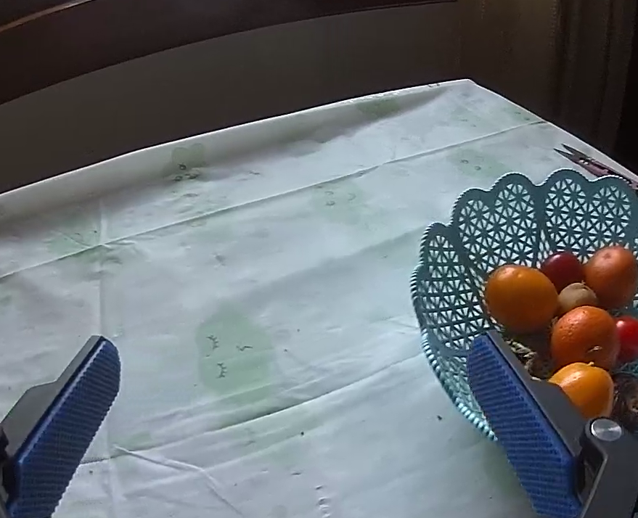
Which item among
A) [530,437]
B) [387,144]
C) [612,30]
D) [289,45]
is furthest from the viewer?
[612,30]

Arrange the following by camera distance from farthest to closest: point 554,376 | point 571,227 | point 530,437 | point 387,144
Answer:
point 387,144
point 571,227
point 554,376
point 530,437

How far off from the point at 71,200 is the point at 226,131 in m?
0.169

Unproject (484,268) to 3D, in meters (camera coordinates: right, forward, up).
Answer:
(0.101, 0.259, -0.007)

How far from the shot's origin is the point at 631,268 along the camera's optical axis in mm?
222

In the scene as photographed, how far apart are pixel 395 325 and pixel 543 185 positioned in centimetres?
13.5

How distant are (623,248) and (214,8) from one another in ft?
2.097

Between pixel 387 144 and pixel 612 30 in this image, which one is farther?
pixel 612 30

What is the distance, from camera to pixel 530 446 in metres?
0.080

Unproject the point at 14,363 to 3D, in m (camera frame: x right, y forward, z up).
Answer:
(-0.204, 0.246, -0.077)

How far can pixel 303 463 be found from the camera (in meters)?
0.200

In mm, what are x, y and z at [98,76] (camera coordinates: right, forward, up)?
(-340, 586, 276)

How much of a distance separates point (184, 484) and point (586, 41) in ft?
3.232

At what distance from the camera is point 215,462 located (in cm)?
20.2

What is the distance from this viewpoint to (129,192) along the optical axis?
390 millimetres

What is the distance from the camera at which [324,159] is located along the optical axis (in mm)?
409

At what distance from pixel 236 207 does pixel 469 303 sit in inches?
8.08

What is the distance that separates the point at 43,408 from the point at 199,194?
0.320m

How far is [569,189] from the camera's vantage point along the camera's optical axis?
265 millimetres

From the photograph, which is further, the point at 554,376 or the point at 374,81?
the point at 374,81

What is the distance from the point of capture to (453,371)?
0.183m

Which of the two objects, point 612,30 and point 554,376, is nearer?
point 554,376

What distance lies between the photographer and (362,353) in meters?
0.247
